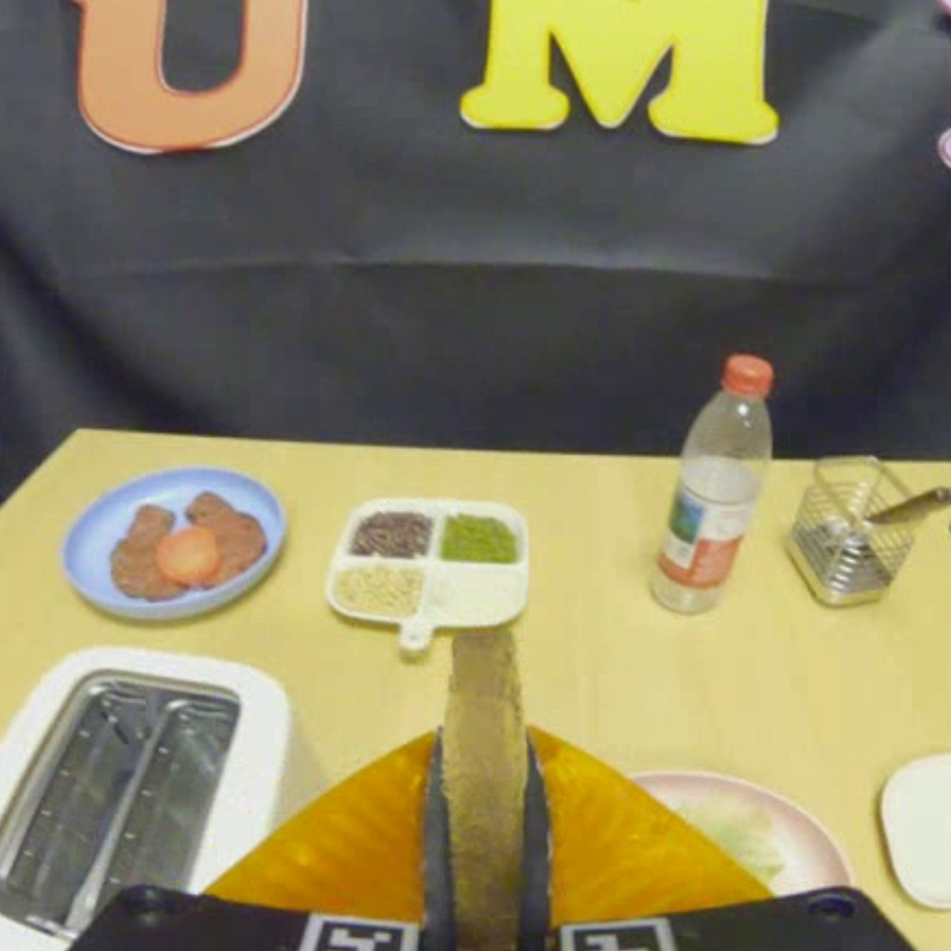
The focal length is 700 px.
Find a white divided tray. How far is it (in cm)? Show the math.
Position in the image: (427, 566)
Edge pixels: (329, 576), (529, 576)
Apparent size = 529 - 329 = 200 px
Real size ≈ 16.3 cm
Distance = focal length · real size / apparent size = 700 · 16.3 / 200 = 57.0 cm
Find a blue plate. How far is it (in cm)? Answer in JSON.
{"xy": [177, 545], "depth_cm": 53.7}
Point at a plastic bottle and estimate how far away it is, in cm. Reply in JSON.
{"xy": [714, 488], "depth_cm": 47.4}
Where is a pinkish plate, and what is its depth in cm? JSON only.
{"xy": [808, 836], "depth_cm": 30.9}
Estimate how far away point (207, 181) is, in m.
0.702
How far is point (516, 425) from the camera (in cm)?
87.2
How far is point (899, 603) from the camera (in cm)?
54.6
